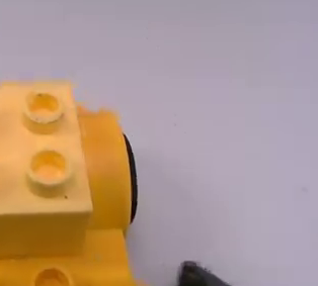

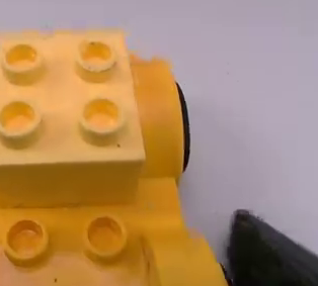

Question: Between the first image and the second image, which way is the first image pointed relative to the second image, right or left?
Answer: Right.

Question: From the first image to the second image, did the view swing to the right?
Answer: No.

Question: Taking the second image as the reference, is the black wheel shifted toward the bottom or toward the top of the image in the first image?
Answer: Toward the bottom.

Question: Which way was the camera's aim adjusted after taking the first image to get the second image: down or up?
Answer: Down.

